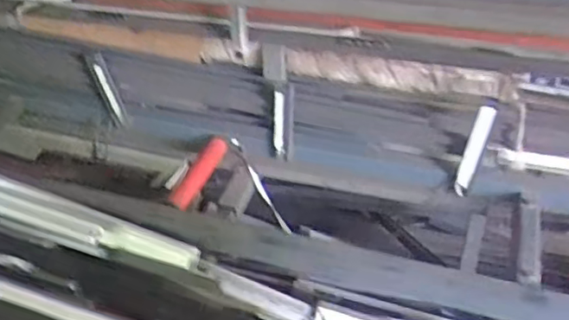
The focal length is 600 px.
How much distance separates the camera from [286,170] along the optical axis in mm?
1227

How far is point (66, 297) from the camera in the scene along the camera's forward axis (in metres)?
0.913

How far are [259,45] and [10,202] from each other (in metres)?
0.494

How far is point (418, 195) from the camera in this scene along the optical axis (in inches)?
44.92

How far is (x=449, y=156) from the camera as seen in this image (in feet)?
3.603

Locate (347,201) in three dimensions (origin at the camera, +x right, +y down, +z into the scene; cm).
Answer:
(15.6, 10.2, 150.3)

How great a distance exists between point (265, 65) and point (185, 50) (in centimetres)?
20.2

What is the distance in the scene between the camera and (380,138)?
1.119 metres

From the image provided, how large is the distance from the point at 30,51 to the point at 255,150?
508 mm

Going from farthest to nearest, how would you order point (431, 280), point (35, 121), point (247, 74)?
point (35, 121), point (247, 74), point (431, 280)

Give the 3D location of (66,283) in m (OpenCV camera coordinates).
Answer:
(-0.339, 0.192, 0.938)

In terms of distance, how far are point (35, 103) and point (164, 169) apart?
31.9 cm

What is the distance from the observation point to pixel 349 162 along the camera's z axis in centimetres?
113.8

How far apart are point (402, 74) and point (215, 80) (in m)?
0.367

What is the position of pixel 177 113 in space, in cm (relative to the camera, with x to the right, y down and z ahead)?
(-21.8, -9.5, 123.4)

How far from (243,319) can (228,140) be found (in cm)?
40.8

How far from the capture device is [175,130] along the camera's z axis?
1.262 m

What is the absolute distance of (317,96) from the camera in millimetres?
1131

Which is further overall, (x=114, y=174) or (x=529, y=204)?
(x=114, y=174)

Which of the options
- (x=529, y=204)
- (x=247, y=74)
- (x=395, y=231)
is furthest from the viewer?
(x=395, y=231)

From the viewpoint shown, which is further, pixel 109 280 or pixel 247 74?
pixel 247 74

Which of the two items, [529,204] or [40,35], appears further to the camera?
[40,35]

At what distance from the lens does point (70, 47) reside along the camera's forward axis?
46.74 inches
